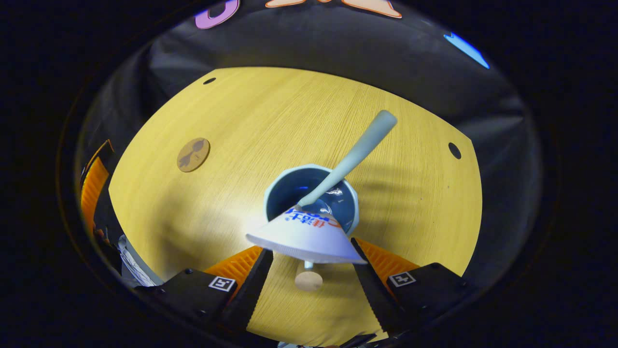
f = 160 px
Operator: Depth reading at the surface at 342,107? Round it.
Robot: ~0.31 m
Operator: How far away does the surface at 414,144 sit from the point where this was shot? Round it.
Robot: ~0.28 m
Operator: Tell me the distance between the surface at 414,144 and the surface at 180,184. Round it.
Robot: ~0.50 m
Operator: which one is more distant the surface at 238,283 or the surface at 185,142
Robot: the surface at 185,142
Operator: Does the camera see the surface at 360,246 from a shorter distance than the surface at 260,187?
Robot: yep
Operator: Length of the straight line joining the surface at 342,107 and the surface at 238,283? Round it.
Robot: ~0.38 m
Operator: Let me check the distance from the surface at 185,142 to the surface at 360,246. Round it.
Robot: ~0.40 m
Operator: The surface at 180,184 — depth? Round it.
Robot: ~0.22 m
